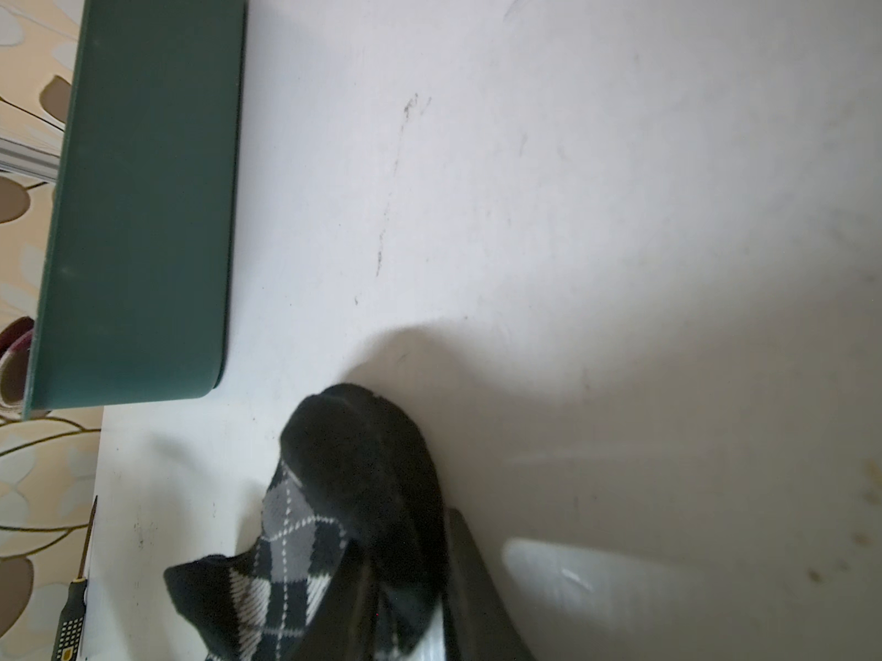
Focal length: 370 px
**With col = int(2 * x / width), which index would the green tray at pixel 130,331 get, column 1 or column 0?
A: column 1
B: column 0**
B

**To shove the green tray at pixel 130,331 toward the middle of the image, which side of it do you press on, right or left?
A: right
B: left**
B

